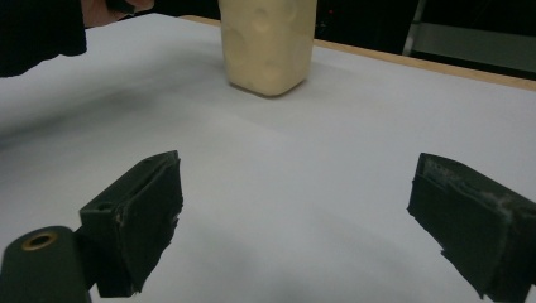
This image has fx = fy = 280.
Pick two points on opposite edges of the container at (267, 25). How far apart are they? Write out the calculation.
Real size: about 9.7 cm
Edge pixels: (223, 47), (311, 47)
Apparent size = 311 - 223 = 88 px
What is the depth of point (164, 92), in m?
0.319
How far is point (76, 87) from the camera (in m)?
0.331
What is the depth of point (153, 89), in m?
0.326
